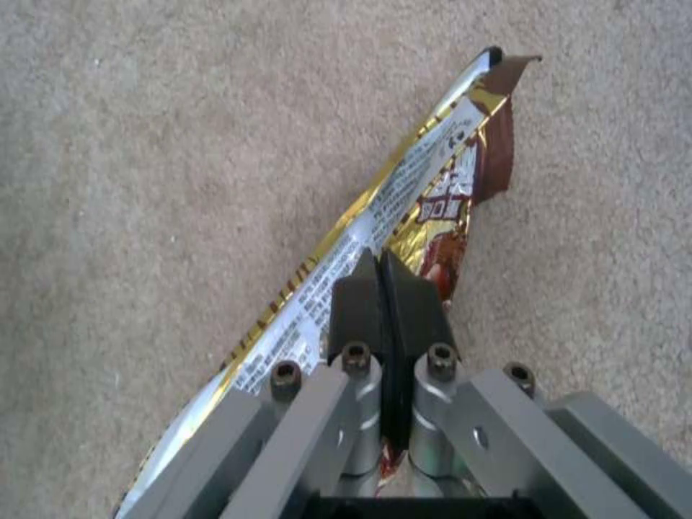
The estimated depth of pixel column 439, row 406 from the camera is 0.089 meters.
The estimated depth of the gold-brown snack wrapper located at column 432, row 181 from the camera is 0.136 meters.
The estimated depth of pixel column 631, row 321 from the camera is 0.164 meters.
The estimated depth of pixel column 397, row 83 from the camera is 0.182 meters.
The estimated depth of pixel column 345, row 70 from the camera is 0.184 meters.
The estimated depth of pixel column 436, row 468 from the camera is 0.096 meters.
